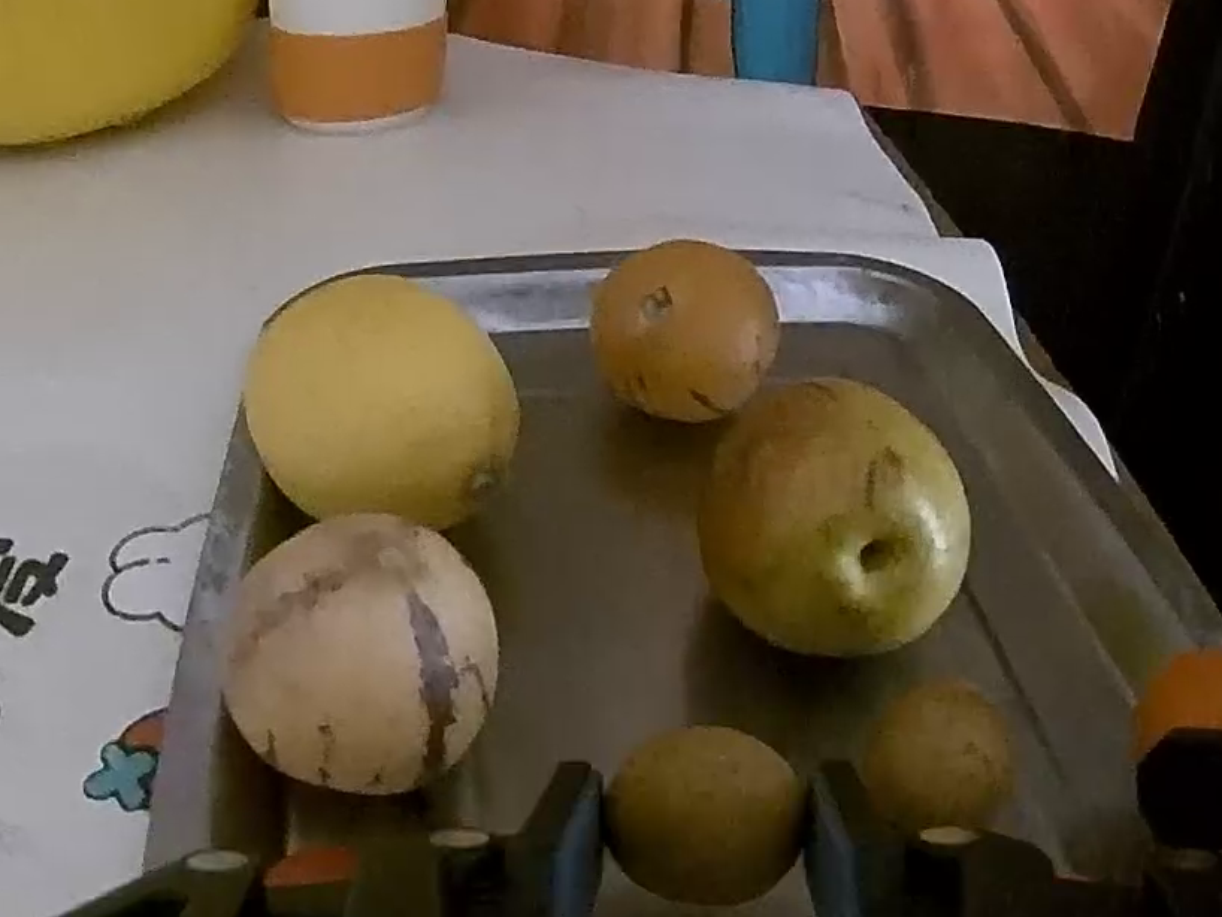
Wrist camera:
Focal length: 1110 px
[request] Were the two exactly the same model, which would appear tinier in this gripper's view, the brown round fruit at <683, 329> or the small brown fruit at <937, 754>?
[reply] the brown round fruit
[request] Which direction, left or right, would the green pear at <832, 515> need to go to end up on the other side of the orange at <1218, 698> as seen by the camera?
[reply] right
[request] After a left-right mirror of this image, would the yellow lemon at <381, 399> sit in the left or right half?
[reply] right
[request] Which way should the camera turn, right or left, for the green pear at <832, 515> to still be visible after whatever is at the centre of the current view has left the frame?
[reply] right
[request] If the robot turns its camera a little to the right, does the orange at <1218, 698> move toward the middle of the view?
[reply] yes
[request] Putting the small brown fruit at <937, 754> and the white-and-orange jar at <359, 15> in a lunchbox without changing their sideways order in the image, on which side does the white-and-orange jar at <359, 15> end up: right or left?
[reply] left
